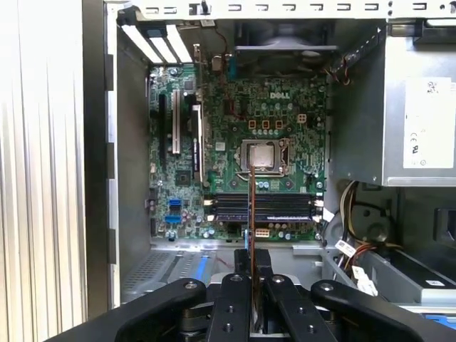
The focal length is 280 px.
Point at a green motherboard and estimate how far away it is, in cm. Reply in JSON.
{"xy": [263, 124], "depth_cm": 38.3}
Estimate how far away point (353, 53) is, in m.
0.304
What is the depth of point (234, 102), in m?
0.388
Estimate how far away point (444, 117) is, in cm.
24.1
